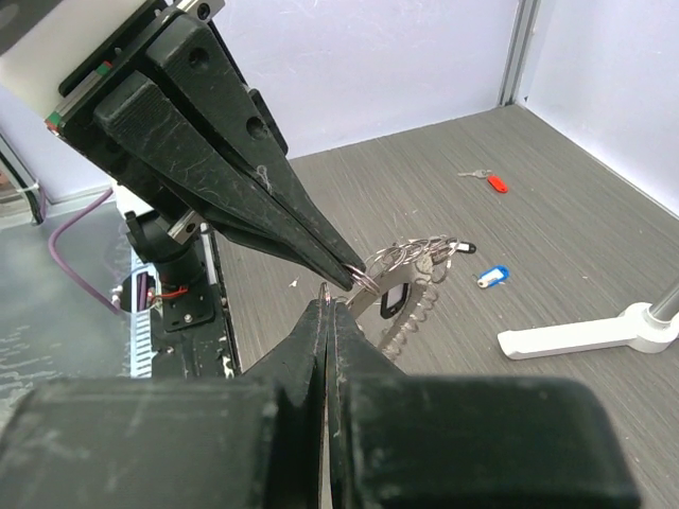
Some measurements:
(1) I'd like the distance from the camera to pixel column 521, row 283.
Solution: 23.1 in.
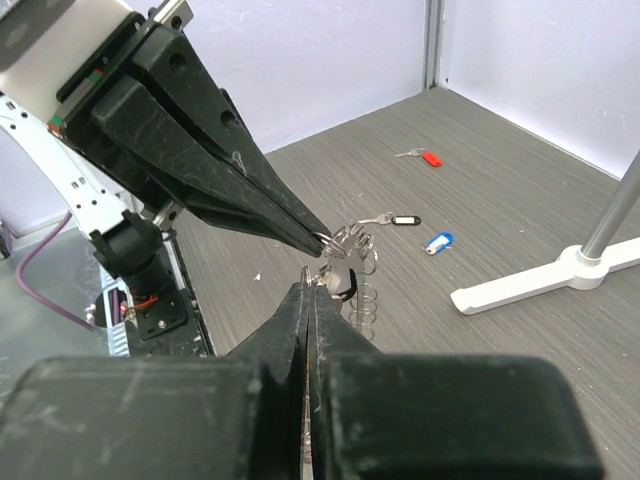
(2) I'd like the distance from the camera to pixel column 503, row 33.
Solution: 30.0 in.
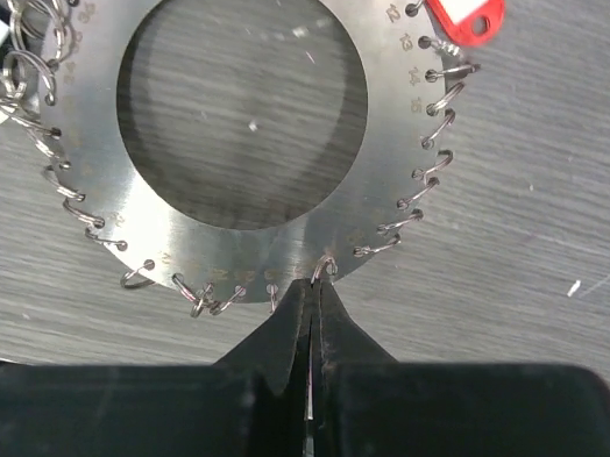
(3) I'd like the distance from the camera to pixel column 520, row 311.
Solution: 8.0 in.
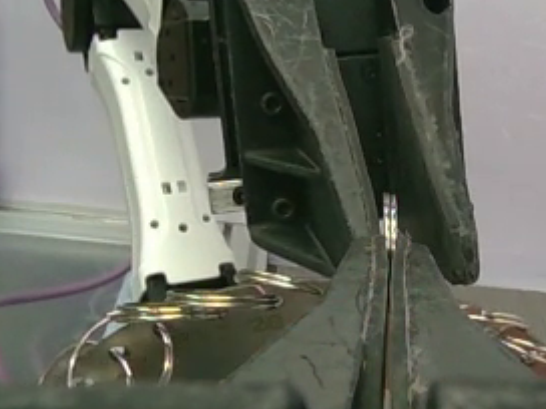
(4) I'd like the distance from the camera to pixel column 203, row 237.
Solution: 20.7 in.
